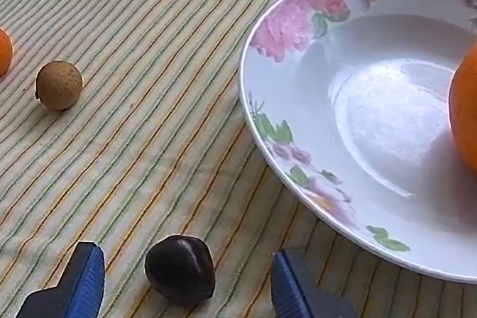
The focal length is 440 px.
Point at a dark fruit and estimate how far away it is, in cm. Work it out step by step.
Location: (178, 265)
Edge pixels: (164, 238), (199, 303)
Apparent size = sqrt((199 - 164)**2 + (303 - 238)**2) = 74 px
Actual size ~ 2.5 cm
Distance = focal length * actual size / apparent size = 440 * 2.5 / 74 = 14.9 cm
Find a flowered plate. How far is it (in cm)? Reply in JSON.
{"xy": [348, 67], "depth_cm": 20.1}
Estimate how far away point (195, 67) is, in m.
0.230
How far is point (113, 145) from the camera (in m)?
0.203
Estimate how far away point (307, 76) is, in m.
0.191
